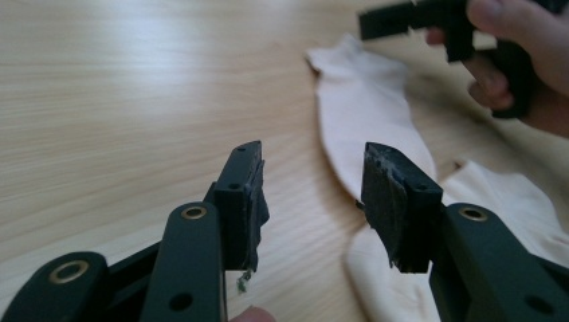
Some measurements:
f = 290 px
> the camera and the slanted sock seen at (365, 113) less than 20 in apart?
yes
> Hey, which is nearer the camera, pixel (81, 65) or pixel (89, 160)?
pixel (89, 160)
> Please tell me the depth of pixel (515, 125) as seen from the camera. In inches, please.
11.5 in
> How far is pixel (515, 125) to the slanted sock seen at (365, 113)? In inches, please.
7.2 in
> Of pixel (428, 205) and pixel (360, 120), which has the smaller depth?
pixel (428, 205)
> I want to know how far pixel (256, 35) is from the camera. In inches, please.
9.7 in
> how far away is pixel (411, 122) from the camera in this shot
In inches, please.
9.3 in
